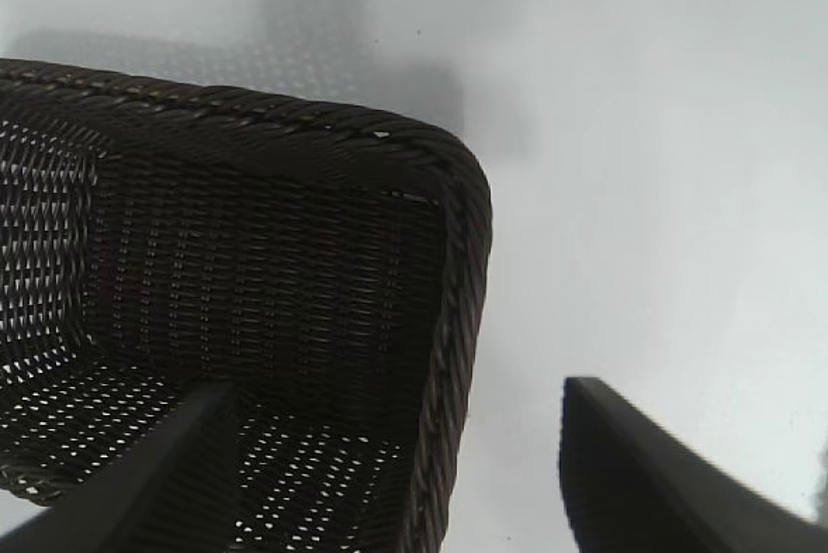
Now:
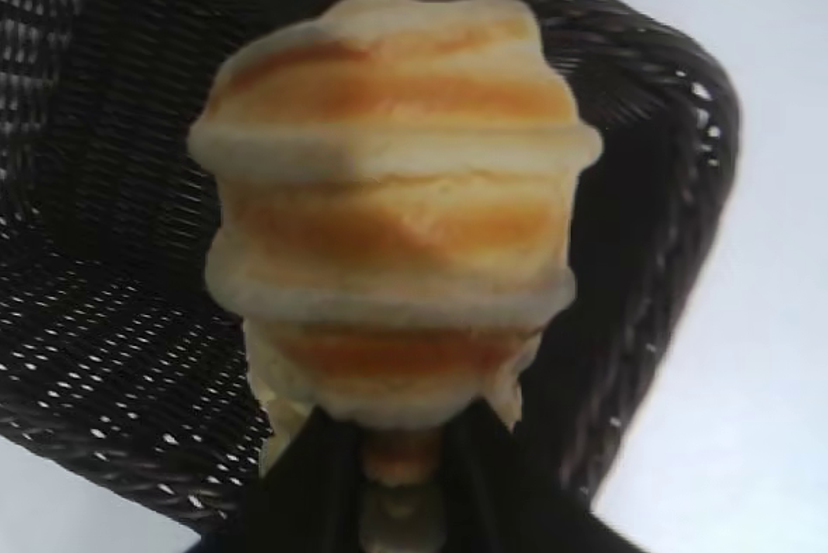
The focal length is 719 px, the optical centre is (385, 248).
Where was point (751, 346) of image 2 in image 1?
[578, 328]
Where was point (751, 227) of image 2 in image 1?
[559, 236]
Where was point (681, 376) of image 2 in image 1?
[532, 361]
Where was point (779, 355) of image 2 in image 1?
[601, 330]
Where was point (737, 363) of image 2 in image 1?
[571, 343]
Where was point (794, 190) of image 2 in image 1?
[586, 202]
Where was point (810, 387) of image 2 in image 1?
[632, 352]
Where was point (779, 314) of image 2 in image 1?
[594, 298]
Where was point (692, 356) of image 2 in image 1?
[537, 344]
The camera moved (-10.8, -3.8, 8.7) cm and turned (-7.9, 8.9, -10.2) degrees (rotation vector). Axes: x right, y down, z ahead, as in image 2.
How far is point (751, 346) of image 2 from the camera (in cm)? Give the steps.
In image 1: (578, 328)
Lens distortion: small
With the camera's turn undone = (578, 328) rotated by (7.9, -8.9, 10.2) degrees = (454, 250)
Parallax in x = 454 − 751 = -297 px
Pixels from centre = 454 − 385 = 69 px
Depth = (focal length × move right − pixels from centre × move ahead) ÷ parallax = (719 × (-10.8) − 69 × 8.7) ÷ (-297) = (-7765.2 − 600.3) ÷ (-297) = -8365.5 ÷ (-297) = 28.2 cm
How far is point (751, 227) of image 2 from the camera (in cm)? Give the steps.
In image 1: (559, 236)
Lens distortion: small
With the camera's turn undone = (559, 236) rotated by (7.9, -8.9, 10.2) degrees = (454, 159)
Parallax in x = 454 − 751 = -297 px
Pixels from centre = 454 − 385 = 69 px
Depth = (focal length × move right − pixels from centre × move ahead) ÷ parallax = (719 × (-10.8) − 69 × 8.7) ÷ (-297) = (-7765.2 − 600.3) ÷ (-297) = -8365.5 ÷ (-297) = 28.2 cm
